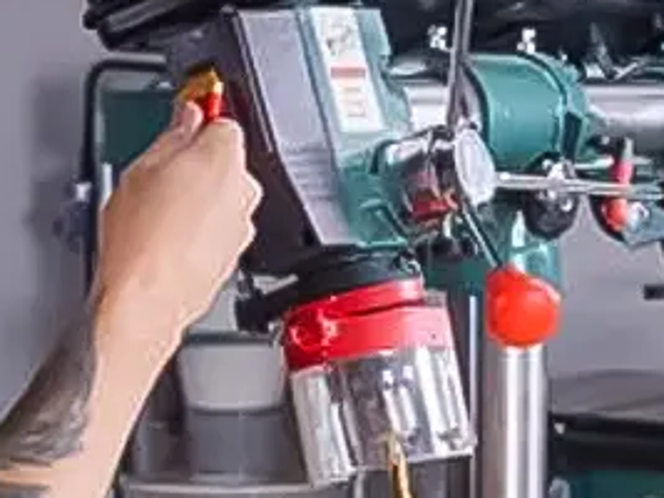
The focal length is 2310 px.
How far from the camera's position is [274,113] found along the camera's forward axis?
130cm

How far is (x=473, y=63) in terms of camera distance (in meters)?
1.46

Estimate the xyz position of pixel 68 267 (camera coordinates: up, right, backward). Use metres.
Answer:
(-0.04, -0.61, -5.37)

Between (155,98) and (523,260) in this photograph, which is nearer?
(523,260)

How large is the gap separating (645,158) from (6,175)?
3764 millimetres

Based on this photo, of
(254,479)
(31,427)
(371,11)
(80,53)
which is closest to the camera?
(31,427)

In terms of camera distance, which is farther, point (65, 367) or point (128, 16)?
point (128, 16)

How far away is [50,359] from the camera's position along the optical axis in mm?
1216

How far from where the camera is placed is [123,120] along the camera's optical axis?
4.79 metres

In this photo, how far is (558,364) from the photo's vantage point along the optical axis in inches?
195

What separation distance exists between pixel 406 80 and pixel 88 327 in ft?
0.98

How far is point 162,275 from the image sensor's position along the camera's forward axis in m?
1.21

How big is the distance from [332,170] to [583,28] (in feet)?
1.21

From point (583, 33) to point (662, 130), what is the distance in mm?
88

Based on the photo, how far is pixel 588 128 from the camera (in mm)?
1537

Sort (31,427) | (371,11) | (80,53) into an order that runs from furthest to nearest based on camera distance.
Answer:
(80,53) → (371,11) → (31,427)

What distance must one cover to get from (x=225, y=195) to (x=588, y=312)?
375 cm

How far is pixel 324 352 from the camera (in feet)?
4.34

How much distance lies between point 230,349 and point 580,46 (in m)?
3.09

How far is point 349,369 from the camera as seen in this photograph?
132 centimetres

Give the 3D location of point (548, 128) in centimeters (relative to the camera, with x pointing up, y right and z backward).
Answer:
(8, 14, -149)

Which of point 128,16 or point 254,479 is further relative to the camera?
point 254,479

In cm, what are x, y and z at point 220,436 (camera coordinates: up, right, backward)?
(-38, -23, -471)
